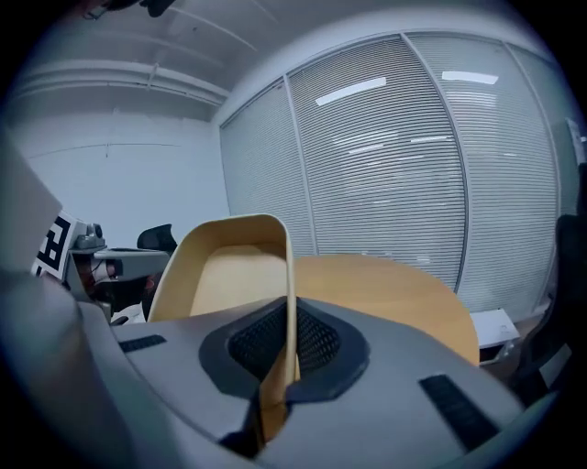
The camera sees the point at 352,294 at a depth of 47.5 cm.
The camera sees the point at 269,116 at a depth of 109.0 cm.
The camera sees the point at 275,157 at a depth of 115.0 cm.
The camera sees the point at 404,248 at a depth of 77.2 cm.
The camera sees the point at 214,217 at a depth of 156.1 cm.
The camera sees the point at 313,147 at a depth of 95.6 cm.
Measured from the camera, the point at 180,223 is 130.5 cm away.
